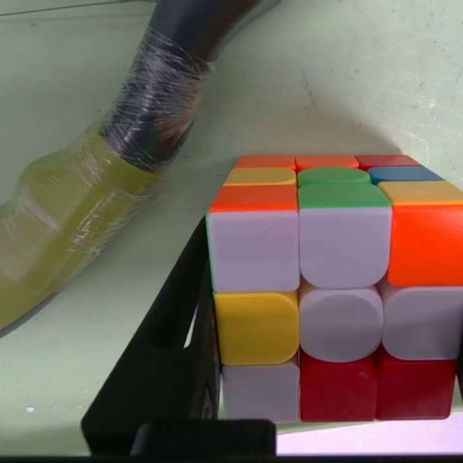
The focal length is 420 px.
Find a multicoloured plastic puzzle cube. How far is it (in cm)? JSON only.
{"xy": [343, 232], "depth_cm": 9.0}
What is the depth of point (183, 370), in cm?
7.5
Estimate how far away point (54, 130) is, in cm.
12.6
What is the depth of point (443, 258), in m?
0.092
